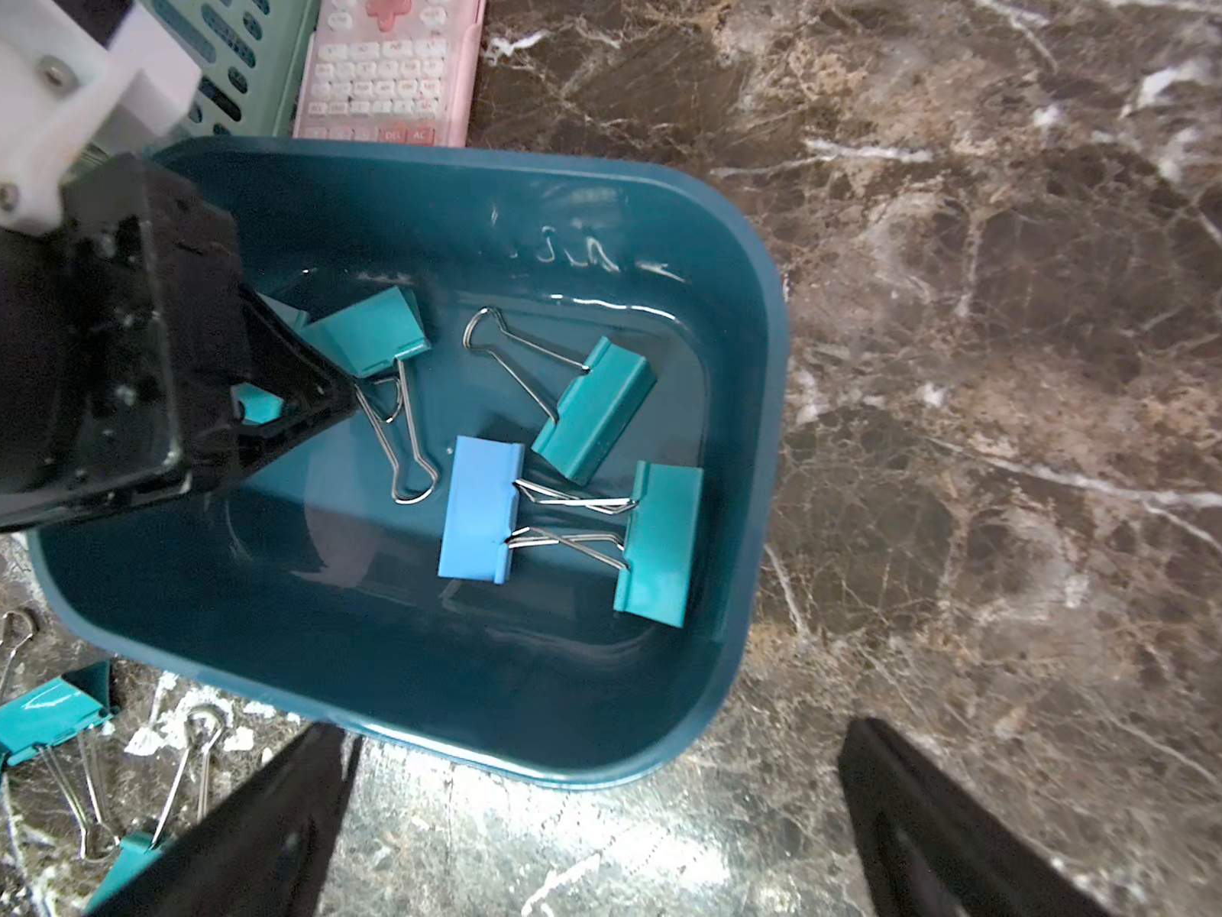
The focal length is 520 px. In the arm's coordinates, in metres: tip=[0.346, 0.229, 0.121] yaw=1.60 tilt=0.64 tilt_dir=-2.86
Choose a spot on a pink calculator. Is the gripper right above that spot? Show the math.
Pink calculator: at (388, 72)
Going straight down, the gripper lands at: (640, 649)
Gap right in the image: about -0.106 m
Gap up in the image: about 0.226 m
Image right, in the arm's axes = (cos(yaw), sin(yaw)) = (cos(1.60), sin(1.60)) = (-0.029, 1.000)
Image up, in the arm's axes = (-sin(yaw), cos(yaw)) = (-1.000, -0.029)
Move = gap right * image right + gap up * image up = -0.106 * (-0.029, 1.000) + 0.226 * (-1.000, -0.029) = (-0.223, -0.113) m
Goal = tip + move = (0.346, 0.229) + (-0.223, -0.113) = (0.123, 0.116) m
Distance to move = sqrt((-0.223)^2 + (-0.113)^2) = 0.250 m
Lined up (within 0.02 m)? 0.250 >= 0.02, so no
